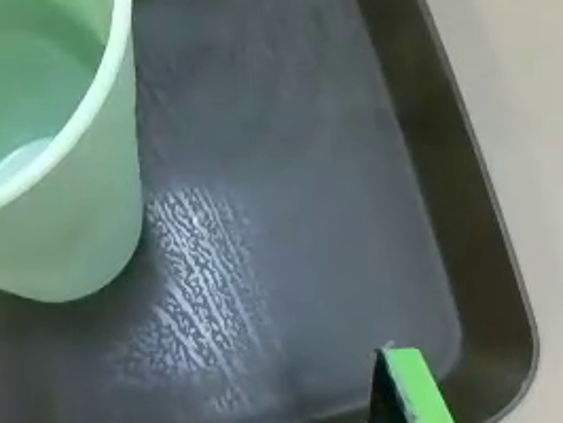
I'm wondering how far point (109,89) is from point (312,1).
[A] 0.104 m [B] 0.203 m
B
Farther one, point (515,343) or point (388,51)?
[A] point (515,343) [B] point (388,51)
B
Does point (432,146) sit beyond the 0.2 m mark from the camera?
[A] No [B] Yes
B
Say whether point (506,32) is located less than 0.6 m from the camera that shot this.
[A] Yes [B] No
A
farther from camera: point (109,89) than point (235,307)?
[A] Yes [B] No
B
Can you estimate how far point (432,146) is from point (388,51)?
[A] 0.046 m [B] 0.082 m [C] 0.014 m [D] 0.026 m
A
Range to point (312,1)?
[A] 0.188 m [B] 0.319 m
B
